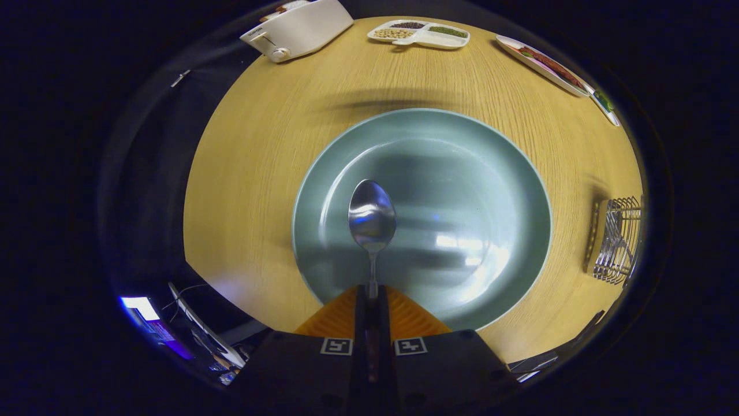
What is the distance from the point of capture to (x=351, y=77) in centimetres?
18.1

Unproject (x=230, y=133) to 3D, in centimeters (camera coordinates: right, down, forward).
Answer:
(-26.4, -17.4, 23.9)

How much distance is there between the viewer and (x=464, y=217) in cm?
14.4

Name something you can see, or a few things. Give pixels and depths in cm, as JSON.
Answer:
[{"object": "wooden table", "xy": [260, 173], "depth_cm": 20.8}, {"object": "plate", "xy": [323, 242], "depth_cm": 16.7}]

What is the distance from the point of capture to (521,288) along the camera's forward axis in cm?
10.8

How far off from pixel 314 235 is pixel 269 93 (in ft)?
0.962

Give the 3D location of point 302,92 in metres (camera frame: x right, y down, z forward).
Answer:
(-0.100, -0.199, 0.199)

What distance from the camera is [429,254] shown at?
0.496 ft

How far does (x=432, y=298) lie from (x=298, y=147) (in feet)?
0.747

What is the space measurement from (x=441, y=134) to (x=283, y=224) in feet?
0.625

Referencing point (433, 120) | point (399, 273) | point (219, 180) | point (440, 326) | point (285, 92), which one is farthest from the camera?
point (219, 180)

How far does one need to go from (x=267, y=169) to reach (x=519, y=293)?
0.304 metres

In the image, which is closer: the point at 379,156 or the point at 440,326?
the point at 440,326

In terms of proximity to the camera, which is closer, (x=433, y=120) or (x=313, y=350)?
(x=313, y=350)

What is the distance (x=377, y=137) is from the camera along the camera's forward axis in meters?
0.149

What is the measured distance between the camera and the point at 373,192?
0.150m

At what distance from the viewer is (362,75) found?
0.583 feet

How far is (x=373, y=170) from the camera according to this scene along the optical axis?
0.159 m
